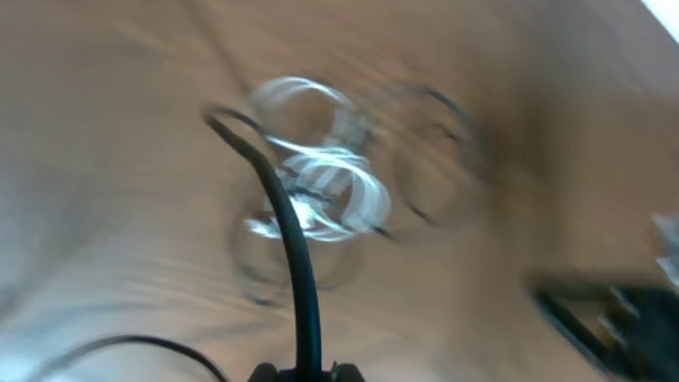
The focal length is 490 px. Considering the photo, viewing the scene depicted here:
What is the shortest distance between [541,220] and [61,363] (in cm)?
57.5

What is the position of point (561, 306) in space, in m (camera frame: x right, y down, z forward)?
(0.161, 0.085, 0.363)

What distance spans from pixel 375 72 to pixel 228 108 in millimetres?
151

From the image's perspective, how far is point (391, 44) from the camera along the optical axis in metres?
0.474

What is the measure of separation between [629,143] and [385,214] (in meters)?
0.471

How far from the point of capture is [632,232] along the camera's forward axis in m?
0.816

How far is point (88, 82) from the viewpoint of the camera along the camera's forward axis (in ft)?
1.078

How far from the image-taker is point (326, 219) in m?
0.462

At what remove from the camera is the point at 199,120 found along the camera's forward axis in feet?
1.239

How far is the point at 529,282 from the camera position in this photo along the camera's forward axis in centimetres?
67.2

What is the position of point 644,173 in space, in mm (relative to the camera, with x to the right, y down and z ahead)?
(479, -26, 804)

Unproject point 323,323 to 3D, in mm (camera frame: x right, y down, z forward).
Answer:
(-16, 131, 479)

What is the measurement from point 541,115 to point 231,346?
45.9cm

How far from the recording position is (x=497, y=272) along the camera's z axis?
62.8cm

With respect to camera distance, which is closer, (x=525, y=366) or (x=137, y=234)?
(x=137, y=234)

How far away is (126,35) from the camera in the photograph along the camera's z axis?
0.339 meters

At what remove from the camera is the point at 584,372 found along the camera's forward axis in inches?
31.71

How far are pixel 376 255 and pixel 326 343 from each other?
10.2cm

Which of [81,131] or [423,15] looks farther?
[423,15]

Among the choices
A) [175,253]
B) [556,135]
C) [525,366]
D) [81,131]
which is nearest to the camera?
[81,131]

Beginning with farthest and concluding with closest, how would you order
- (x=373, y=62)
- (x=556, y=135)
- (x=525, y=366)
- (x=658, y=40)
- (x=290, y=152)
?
1. (x=658, y=40)
2. (x=525, y=366)
3. (x=556, y=135)
4. (x=373, y=62)
5. (x=290, y=152)

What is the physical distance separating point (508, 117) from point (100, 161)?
1.463ft

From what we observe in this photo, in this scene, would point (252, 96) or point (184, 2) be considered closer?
point (184, 2)
